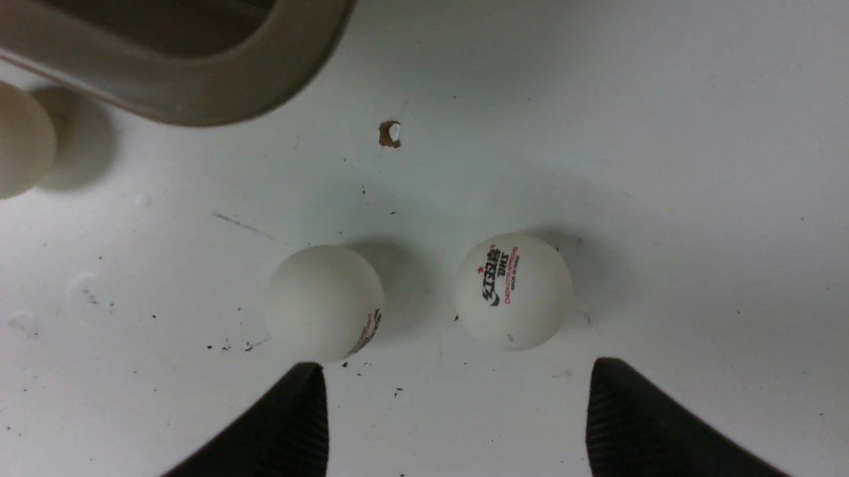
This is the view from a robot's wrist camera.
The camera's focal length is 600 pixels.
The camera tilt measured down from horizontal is 82 deg.
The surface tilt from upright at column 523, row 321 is 74 deg.
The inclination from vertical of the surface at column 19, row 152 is 27 deg.
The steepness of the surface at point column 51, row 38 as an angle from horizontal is 2 deg.
